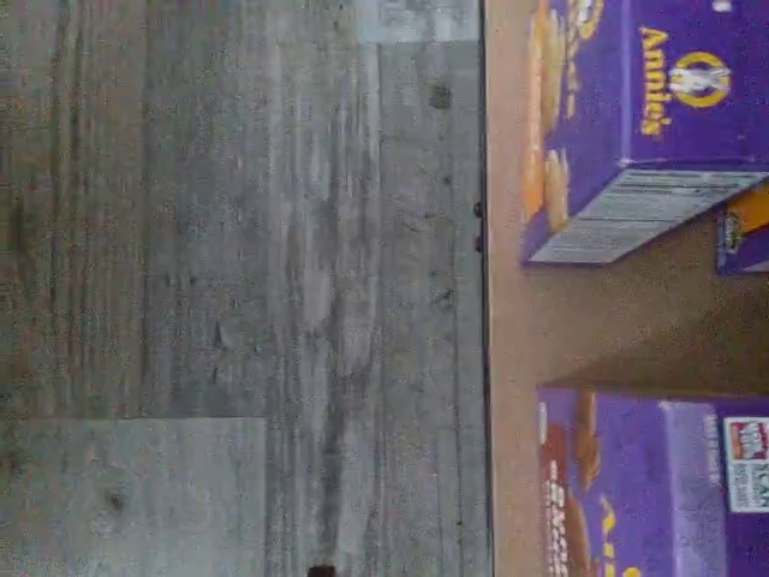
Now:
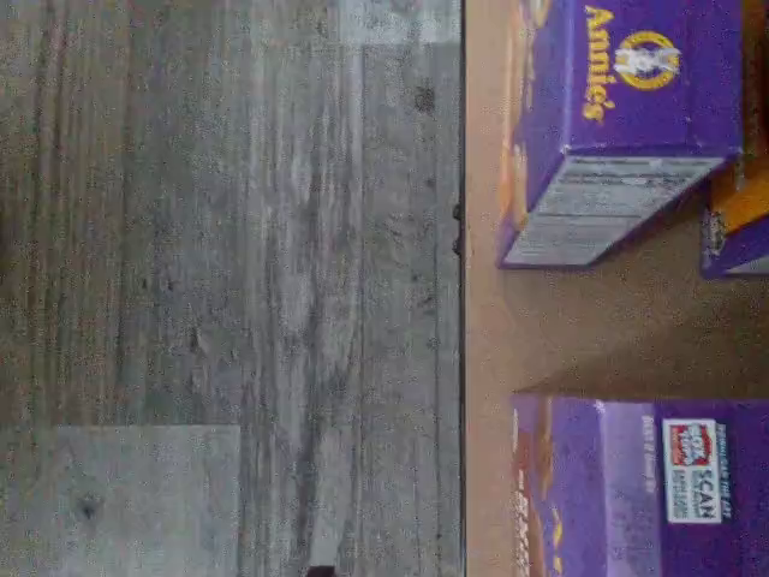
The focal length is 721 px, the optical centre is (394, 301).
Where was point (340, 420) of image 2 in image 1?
[362, 412]
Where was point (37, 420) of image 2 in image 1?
[63, 413]
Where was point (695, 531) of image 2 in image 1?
[755, 520]
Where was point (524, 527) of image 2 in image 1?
[559, 515]
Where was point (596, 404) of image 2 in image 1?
[661, 404]
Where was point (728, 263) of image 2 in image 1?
[745, 262]
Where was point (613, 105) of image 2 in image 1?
[669, 121]
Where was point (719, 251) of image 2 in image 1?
[735, 250]
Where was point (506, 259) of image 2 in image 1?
[533, 257]
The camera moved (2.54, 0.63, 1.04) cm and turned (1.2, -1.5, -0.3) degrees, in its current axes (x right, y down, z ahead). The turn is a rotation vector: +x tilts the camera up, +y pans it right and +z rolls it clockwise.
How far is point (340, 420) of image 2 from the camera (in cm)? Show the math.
Same point in image 1: (362, 412)
Lens distortion: small
With the camera's turn undone = (362, 412) rotated by (-1.2, 1.5, 0.3) degrees = (380, 427)
Shift in x = 380 - 340 = 40 px
Pixels from centre = 380 - 394 = -14 px
Depth = (focal length * move right - pixels from centre * move ahead) / shift = (721 * 2.54 - (-14) * 1.04) / 40 = (1831.34 - (-14.56)) / 40 = 1845.9 / 40 = 46.1 cm
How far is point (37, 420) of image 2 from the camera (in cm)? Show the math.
Same point in image 1: (63, 413)
Lens distortion: small
With the camera's turn undone = (63, 413) rotated by (-1.2, 1.5, 0.3) degrees = (84, 425)
Shift in x = 84 - 37 = 47 px
Pixels from centre = 84 - 394 = -310 px
Depth = (focal length * move right - pixels from centre * move ahead) / shift = (721 * 2.54 - (-310) * 1.04) / 47 = (1831.34 - (-322.4)) / 47 = 2153.74 / 47 = 45.8 cm
